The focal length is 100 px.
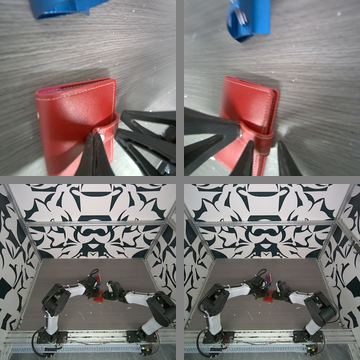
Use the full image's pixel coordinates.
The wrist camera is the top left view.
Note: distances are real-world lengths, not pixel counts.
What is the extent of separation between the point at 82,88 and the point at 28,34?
49 millimetres

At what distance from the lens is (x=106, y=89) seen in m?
0.088

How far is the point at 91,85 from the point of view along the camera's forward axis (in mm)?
79

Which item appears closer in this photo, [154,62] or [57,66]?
[57,66]

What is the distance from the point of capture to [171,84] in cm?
21.4

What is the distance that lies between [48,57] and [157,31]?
160 mm

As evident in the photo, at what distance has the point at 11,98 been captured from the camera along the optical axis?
6.9 cm

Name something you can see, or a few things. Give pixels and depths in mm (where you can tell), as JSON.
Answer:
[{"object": "cover", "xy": [75, 109], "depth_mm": 75}, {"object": "blue rack", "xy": [58, 7]}]

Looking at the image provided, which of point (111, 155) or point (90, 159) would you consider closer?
point (90, 159)

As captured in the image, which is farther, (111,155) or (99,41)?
(111,155)

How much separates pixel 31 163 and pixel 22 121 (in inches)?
1.51

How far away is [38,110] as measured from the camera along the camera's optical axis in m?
0.068

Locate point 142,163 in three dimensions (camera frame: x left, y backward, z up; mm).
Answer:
(-53, -96, -68)

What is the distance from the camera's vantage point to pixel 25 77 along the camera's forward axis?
0.228ft

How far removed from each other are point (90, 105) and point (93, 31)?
6.1 centimetres

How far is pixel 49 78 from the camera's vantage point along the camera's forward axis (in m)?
0.077

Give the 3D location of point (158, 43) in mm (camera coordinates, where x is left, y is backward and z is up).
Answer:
(-111, -148, 66)

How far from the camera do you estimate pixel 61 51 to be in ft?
0.252
